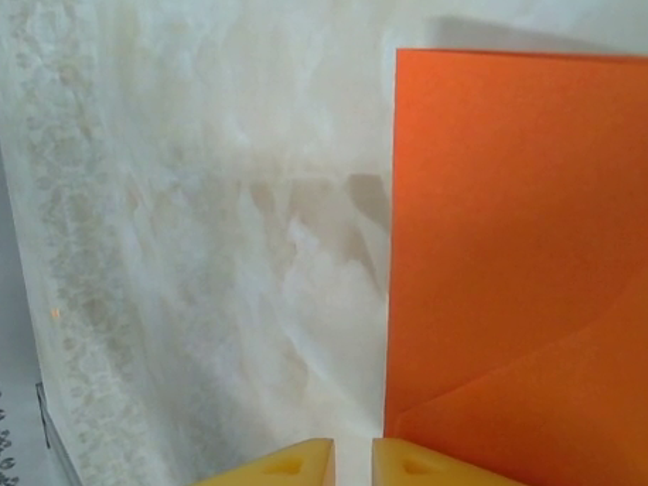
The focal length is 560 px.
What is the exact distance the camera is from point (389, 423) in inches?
3.44

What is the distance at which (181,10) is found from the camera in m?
0.140

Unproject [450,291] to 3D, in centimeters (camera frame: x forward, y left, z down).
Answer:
(7.3, -1.7, 0.6)

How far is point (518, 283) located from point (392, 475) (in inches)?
1.25

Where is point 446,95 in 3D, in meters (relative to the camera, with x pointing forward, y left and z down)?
(0.069, -0.015, -0.018)

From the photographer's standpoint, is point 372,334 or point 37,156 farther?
point 37,156

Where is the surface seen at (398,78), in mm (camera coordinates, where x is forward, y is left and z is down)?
(76, -10, -23)

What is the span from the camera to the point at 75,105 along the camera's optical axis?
24.4 cm

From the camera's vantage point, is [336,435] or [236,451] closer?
[336,435]

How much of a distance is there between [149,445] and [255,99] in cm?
18.4

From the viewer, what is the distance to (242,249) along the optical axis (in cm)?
13.5

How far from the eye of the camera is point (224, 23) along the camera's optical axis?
124 millimetres

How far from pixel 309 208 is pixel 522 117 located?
0.176ft

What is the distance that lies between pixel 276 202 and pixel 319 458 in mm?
55

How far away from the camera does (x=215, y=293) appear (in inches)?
6.01

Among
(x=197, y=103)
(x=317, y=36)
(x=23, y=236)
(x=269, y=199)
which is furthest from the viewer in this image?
(x=23, y=236)

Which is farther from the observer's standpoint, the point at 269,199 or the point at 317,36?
the point at 269,199

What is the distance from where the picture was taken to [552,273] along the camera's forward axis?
61 millimetres

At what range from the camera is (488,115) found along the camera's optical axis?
0.210ft

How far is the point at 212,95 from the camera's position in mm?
134

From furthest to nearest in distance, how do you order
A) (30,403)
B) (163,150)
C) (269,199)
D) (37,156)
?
(30,403) > (37,156) > (163,150) > (269,199)

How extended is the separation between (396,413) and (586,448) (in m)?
0.031

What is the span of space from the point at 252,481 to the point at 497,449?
33 millimetres
